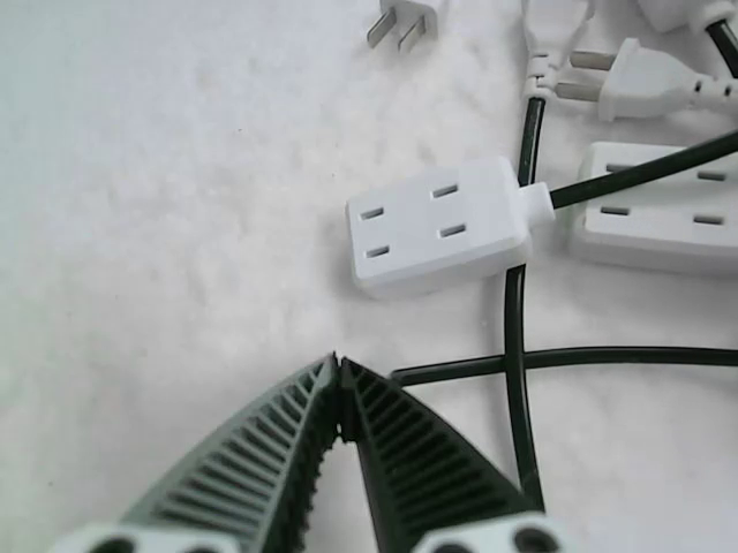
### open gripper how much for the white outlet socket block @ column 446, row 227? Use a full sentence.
The real width of the white outlet socket block @ column 446, row 227 is roughly 3.1 cm.

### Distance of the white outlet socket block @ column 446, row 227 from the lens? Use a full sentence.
The camera sees the white outlet socket block @ column 446, row 227 at a depth of 13.5 cm.

